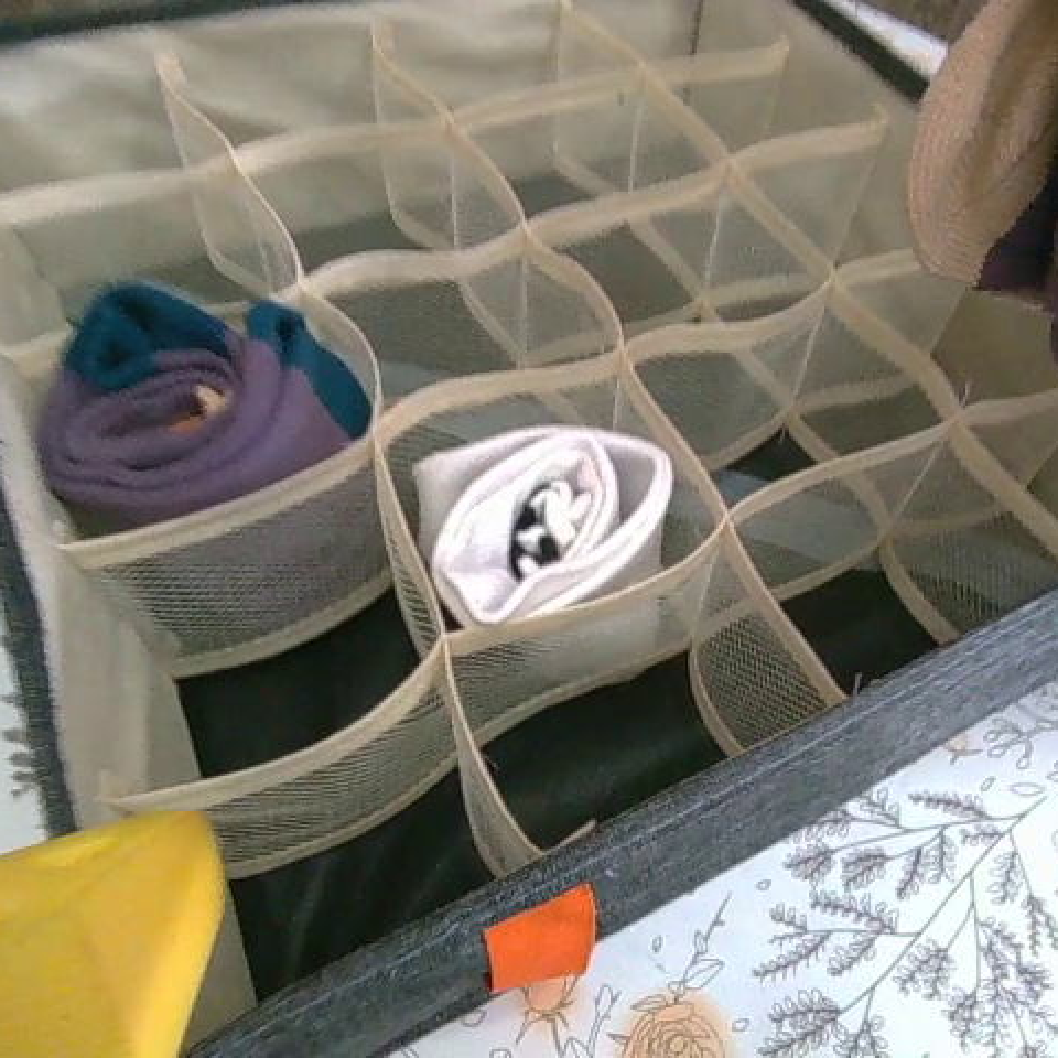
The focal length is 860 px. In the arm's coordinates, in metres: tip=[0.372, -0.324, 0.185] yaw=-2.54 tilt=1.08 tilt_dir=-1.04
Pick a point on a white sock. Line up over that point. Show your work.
White sock: pixel (543, 519)
Going straight down, the gripper lands at: (583, 983)
Error right in the picture ≈ -0.012 m
Error up in the picture ≈ 0.104 m
Picture right, in the arm's axes = (cos(yaw), sin(yaw)) = (cos(-2.54), sin(-2.54)) = (-0.824, -0.566)
Picture up, in the arm's axes = (-sin(yaw), cos(yaw)) = (0.566, -0.824)
Move = error right × picture right + error up × picture up = -0.012 × (-0.824, -0.566) + 0.104 × (0.566, -0.824) = (0.069, -0.079) m
Goal = tip + move = (0.372, -0.324) + (0.069, -0.079) = (0.441, -0.403) m
Length of the move = √(0.069² + (-0.079)²) = 0.105 m
Lined up already (within 0.02 m)? 0.105 ≥ 0.02, so no
